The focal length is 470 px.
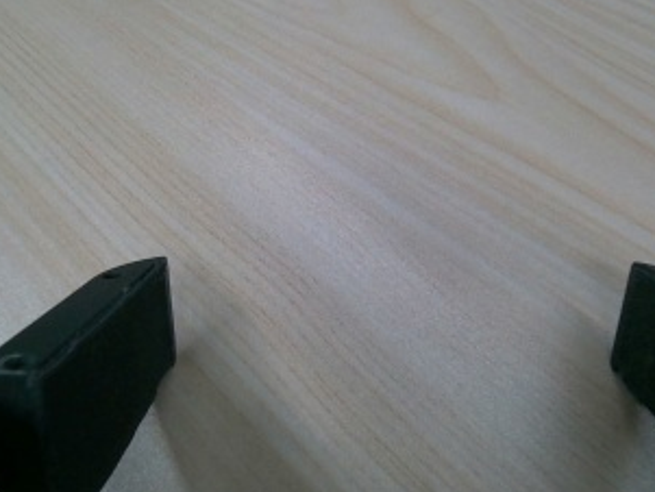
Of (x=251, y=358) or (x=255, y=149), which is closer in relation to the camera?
(x=251, y=358)

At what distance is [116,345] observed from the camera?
0.065m

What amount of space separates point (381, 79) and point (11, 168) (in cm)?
10.1

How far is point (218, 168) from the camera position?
122mm

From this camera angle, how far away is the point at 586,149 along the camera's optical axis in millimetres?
121

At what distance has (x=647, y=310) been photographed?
0.075m

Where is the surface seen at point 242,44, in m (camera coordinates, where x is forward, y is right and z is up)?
(0.142, -0.025, 0.060)

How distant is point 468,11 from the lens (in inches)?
5.74

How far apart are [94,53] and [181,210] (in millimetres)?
65

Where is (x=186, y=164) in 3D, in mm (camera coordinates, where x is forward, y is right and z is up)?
(123, -36, 21)

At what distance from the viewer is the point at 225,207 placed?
116mm

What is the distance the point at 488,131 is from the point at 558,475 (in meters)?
0.083

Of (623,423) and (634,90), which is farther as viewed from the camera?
(634,90)

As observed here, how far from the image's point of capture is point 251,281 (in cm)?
10.7

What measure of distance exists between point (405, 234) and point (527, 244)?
29 mm

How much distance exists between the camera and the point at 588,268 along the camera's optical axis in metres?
0.106

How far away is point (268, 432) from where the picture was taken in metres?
0.093

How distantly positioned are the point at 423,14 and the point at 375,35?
1.8 cm

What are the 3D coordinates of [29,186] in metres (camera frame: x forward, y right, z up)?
(0.121, -0.075, 0.015)
